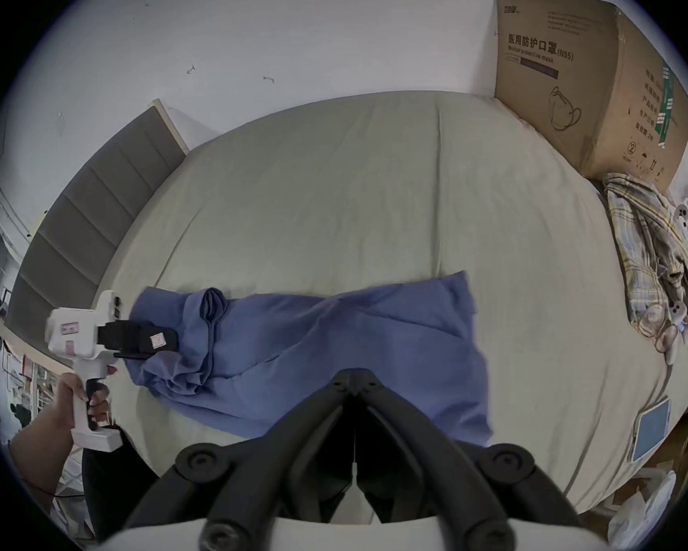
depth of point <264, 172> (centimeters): 43.8
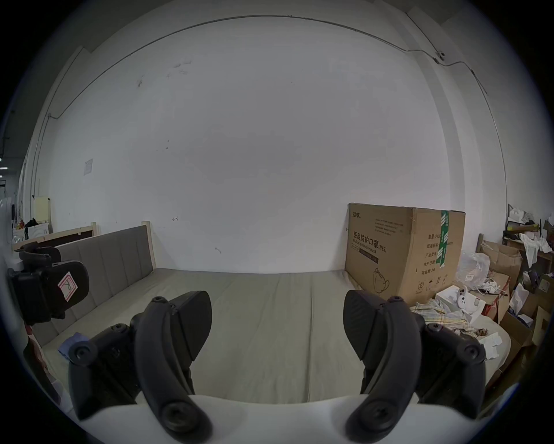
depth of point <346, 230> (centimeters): 111.3
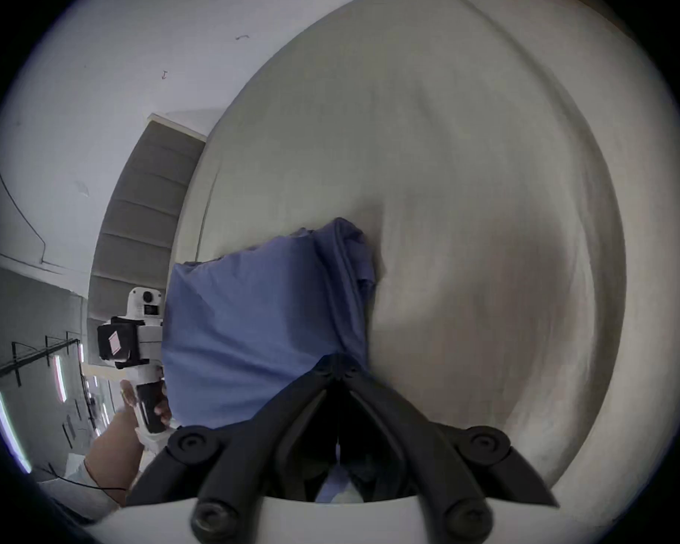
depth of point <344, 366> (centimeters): 9.2
